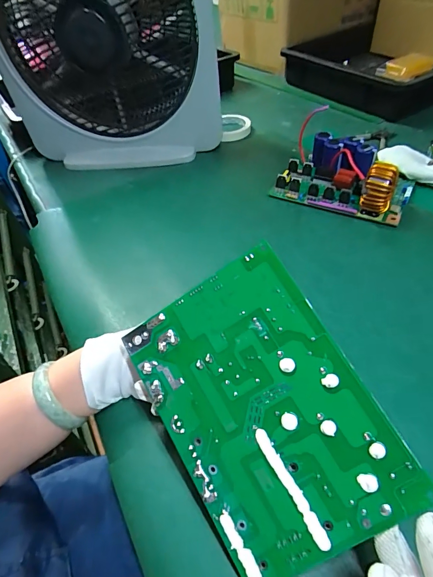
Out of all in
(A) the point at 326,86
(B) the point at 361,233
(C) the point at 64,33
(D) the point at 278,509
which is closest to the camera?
(D) the point at 278,509

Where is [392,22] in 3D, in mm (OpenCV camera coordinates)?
(448, -678, 893)

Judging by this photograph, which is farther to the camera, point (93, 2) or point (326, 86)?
point (326, 86)

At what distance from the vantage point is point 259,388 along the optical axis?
0.821 feet

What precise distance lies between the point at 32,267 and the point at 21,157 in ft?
0.988

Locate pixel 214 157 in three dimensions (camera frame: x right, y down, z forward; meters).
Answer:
(-0.004, -0.257, 0.688)

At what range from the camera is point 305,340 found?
0.811 ft

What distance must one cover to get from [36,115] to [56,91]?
6.4 centimetres

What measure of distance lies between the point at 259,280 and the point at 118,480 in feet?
0.699

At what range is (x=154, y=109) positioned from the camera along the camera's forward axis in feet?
2.098

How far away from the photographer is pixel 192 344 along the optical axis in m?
0.265

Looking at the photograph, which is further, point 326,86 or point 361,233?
point 326,86

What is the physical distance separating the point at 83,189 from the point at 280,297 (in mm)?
504

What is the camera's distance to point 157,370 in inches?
10.64

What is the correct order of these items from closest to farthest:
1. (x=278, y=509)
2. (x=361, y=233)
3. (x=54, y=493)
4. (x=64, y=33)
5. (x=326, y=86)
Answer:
(x=278, y=509) → (x=54, y=493) → (x=361, y=233) → (x=64, y=33) → (x=326, y=86)

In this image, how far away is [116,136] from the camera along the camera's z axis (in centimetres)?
67.1

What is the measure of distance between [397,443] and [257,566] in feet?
0.403

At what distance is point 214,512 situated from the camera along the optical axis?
24.6cm

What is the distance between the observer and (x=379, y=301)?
41.2 cm

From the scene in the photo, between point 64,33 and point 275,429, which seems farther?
point 64,33

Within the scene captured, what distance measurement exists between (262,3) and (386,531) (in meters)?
1.105

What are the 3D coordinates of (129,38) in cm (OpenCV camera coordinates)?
(-13.4, -38.5, 53.9)

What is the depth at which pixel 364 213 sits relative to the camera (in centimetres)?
50.8
